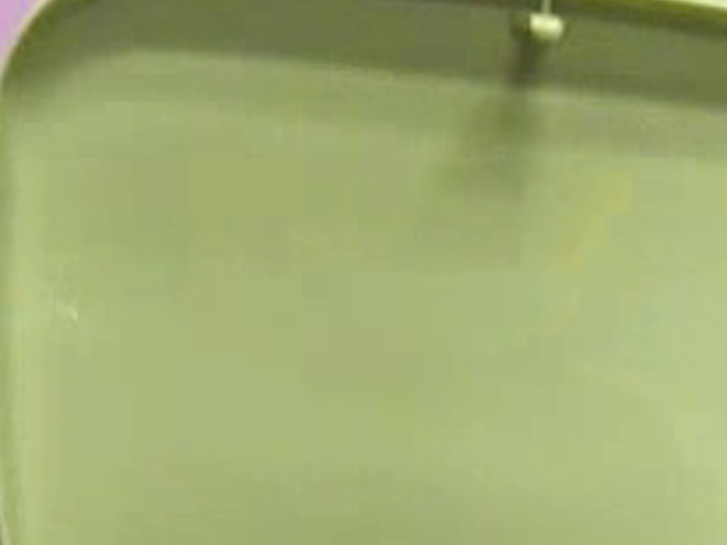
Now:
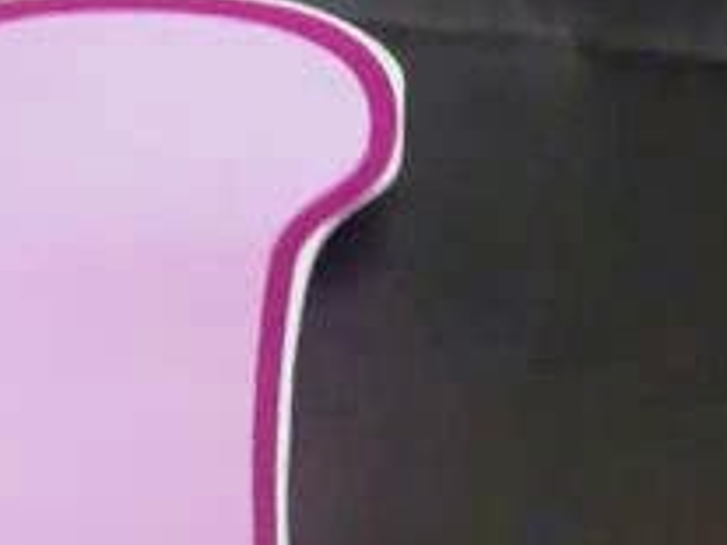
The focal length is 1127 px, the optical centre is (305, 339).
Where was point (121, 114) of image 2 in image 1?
out of view
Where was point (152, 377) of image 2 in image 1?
out of view
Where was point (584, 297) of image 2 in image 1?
out of view
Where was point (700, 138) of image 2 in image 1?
out of view
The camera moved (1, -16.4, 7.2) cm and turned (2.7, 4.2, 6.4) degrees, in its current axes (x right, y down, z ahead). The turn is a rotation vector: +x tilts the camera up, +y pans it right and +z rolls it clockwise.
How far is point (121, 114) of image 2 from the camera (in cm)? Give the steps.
Same point in image 1: out of view, so can't triangulate
Depth by eye ≈ 24.1 cm
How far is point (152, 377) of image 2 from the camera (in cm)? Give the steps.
Same point in image 1: out of view, so can't triangulate
Depth by eye ≈ 26.8 cm
